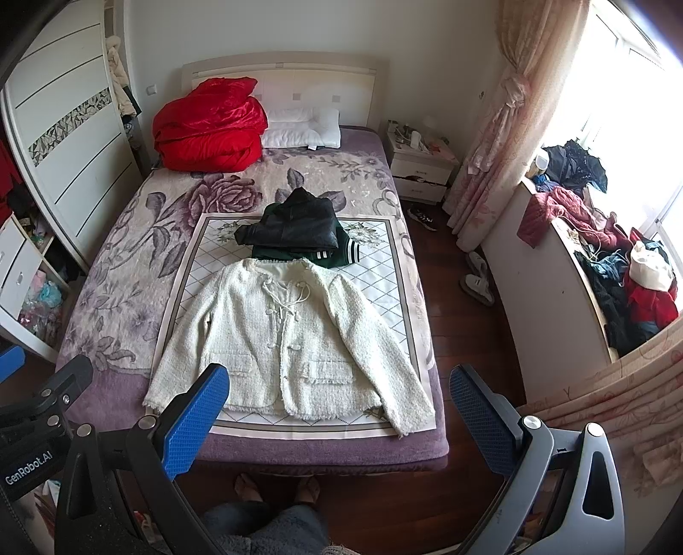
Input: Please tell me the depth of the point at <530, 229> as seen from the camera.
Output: approx. 0.975 m
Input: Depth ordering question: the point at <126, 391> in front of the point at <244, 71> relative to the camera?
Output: yes
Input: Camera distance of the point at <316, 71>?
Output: approx. 1.237 m
